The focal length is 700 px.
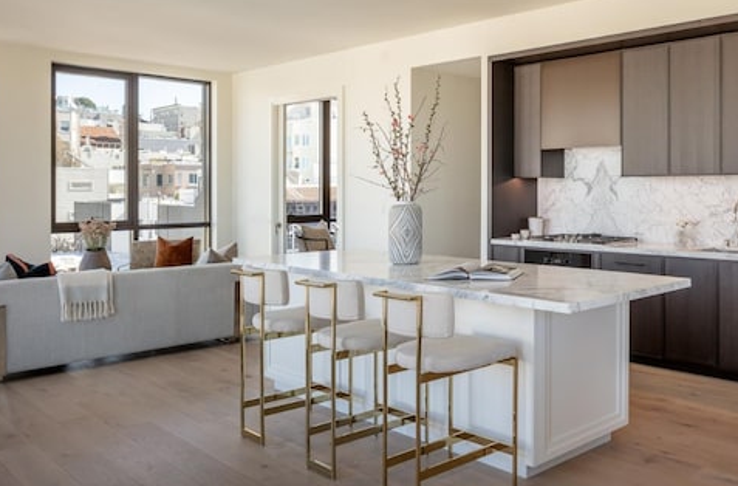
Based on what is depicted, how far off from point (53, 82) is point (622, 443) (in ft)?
22.1

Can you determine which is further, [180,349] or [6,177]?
[6,177]

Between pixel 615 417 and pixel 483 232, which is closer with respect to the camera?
pixel 615 417

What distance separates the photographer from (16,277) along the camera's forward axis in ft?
15.9

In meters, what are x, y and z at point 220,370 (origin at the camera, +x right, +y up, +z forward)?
(-1.07, -0.92, 5.04)

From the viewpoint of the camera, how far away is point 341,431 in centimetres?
382

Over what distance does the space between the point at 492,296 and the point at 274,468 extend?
131 cm

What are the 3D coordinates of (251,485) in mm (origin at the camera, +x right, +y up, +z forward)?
(-519, -1064, 3101)

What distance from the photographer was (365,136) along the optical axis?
7271 millimetres

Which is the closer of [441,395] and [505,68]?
[441,395]

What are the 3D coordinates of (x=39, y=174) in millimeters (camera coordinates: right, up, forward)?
(-3511, 732, 7267)

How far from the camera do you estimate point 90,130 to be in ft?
25.9

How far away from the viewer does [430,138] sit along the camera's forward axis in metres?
7.17

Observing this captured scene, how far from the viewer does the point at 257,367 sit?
5.06m

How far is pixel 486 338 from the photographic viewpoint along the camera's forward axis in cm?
330

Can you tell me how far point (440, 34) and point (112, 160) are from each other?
4.11 metres

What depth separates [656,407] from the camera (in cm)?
432

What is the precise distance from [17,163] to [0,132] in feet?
1.16

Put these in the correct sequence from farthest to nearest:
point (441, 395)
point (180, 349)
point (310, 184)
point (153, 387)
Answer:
point (310, 184), point (180, 349), point (153, 387), point (441, 395)

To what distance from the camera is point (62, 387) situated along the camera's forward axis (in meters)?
4.58

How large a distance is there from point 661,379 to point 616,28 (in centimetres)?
260

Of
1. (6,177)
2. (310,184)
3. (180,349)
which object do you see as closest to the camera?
(180,349)

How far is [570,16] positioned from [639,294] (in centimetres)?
331
